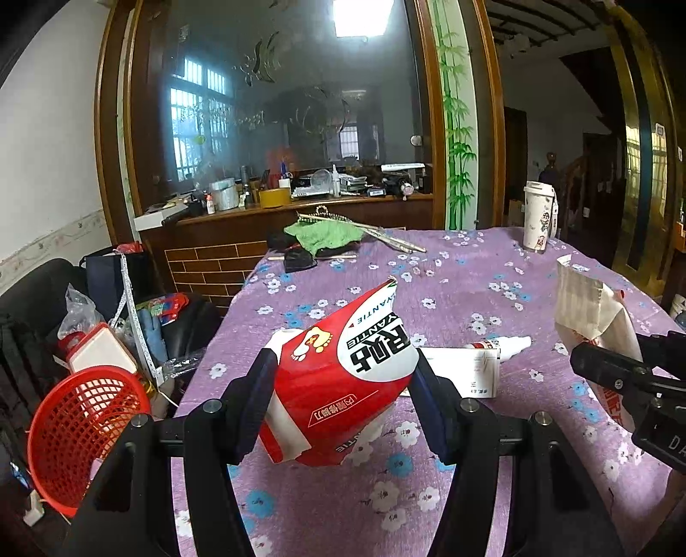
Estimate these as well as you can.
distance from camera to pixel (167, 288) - 103.6 cm
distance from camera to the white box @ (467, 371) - 22.9 cm
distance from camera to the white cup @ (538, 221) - 52.4 cm
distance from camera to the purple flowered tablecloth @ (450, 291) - 41.5 cm
